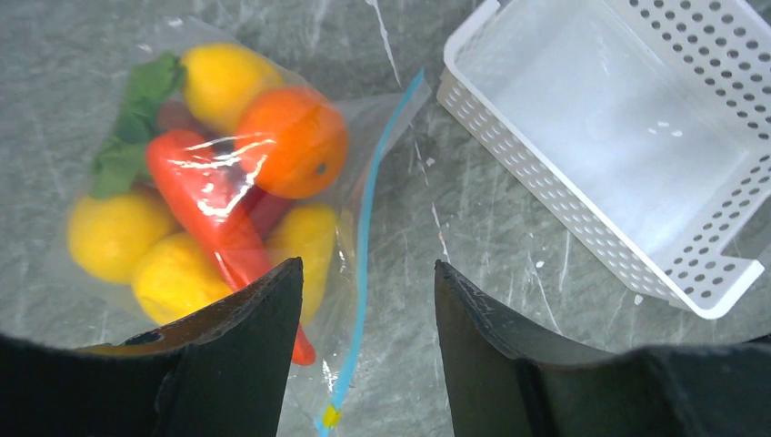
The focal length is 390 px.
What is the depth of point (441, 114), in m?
0.368
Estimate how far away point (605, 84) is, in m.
0.379
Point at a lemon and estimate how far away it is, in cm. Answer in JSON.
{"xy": [116, 227], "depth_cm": 27.2}
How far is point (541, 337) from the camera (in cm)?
7.9
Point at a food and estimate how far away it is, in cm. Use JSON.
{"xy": [290, 132], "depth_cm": 24.7}
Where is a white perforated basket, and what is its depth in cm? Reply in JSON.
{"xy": [608, 91], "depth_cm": 37.9}
